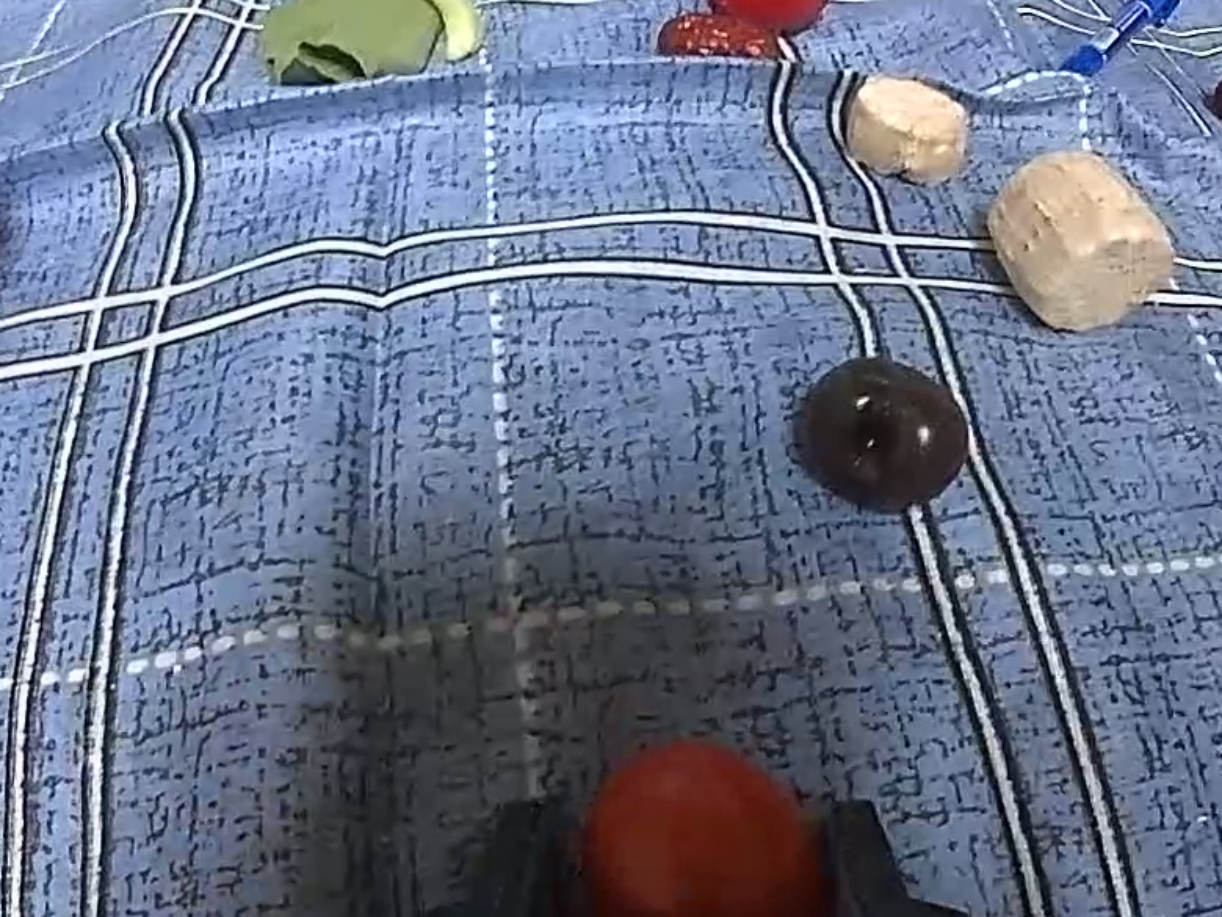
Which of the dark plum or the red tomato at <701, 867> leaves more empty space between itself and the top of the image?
the red tomato
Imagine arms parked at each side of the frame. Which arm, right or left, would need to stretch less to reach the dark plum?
right
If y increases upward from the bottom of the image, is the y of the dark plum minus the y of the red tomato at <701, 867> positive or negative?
positive
